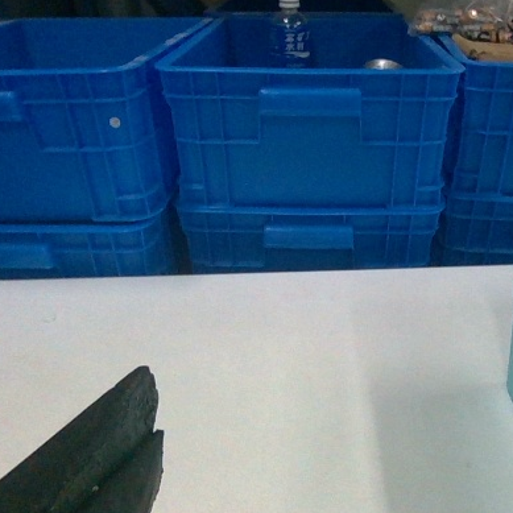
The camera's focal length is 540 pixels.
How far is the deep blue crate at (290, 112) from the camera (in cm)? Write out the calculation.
Physical size ~ 28.4 cm
Opposite edges: (173, 112), (447, 112)
Size in the image = 447 - 173 = 274 px
Depth = focal length * physical size / size in the image = 540 * 28.4 / 274 = 56.0 cm
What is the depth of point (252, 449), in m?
0.386
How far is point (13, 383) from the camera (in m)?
0.445
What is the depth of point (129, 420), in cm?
8.7
